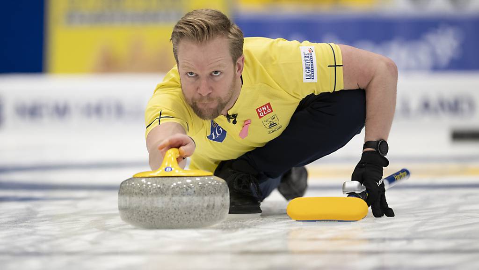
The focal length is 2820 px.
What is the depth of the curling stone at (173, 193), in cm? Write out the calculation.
Endpoints: (118, 191), (229, 191)
True size ≈ 30.7 cm
Size in pixels = 229 − 118 = 111 px
Distance = focal length × true size ÷ size in pixels = 2820 × 30.7 ÷ 111 = 779.9 cm
